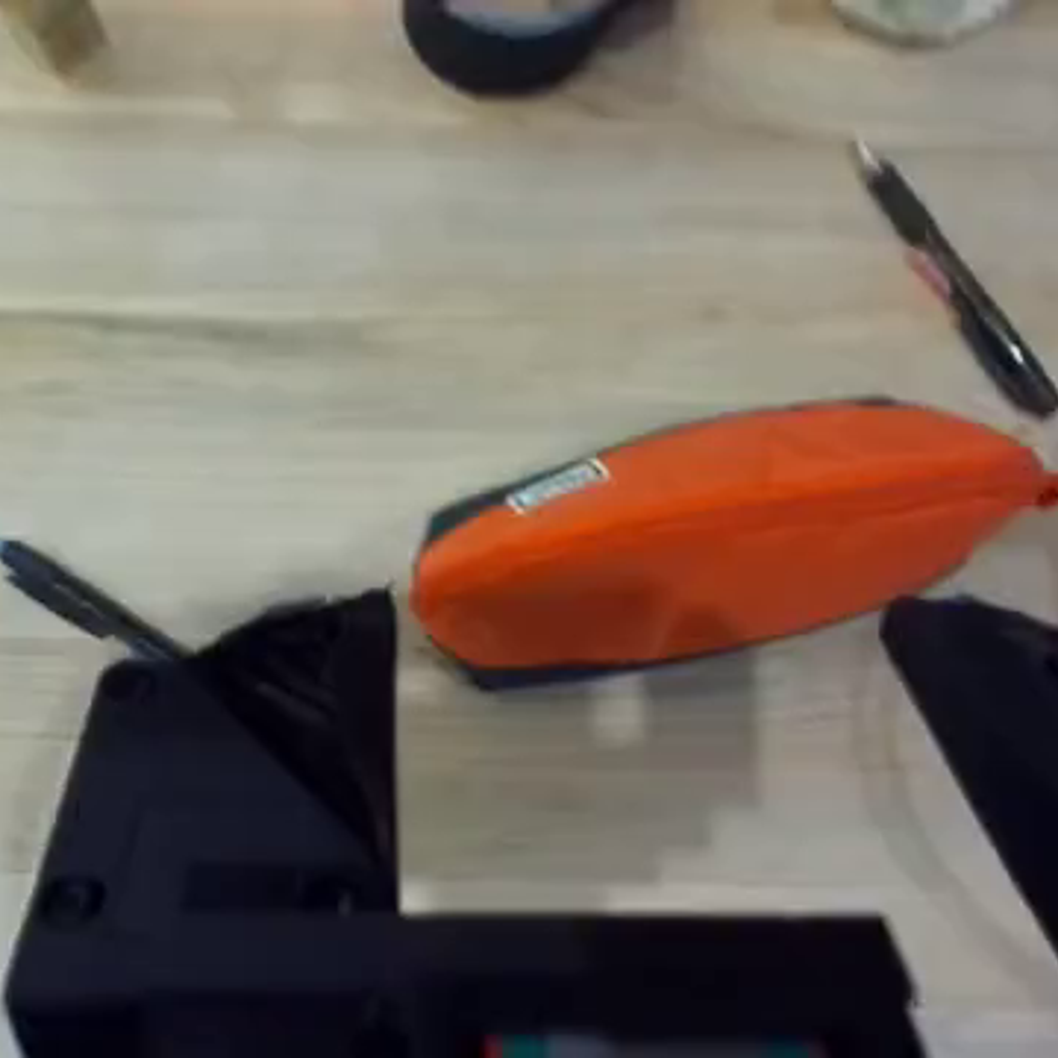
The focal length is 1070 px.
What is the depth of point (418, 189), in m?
0.463
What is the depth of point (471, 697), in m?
0.431
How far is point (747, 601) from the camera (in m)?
0.385
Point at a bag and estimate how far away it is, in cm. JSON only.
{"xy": [733, 536], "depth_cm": 35.5}
